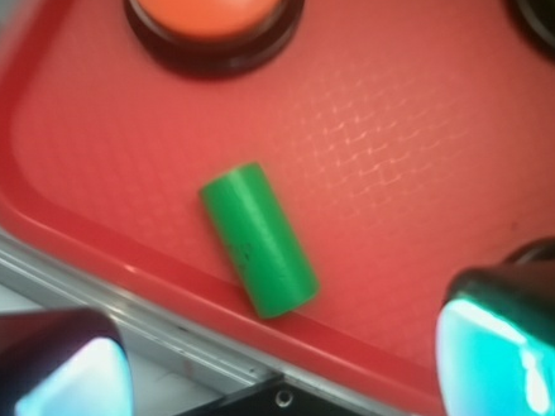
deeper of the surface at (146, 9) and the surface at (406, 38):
The surface at (406, 38)
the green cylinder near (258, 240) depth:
17.6 cm
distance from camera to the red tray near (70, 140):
20.0 cm
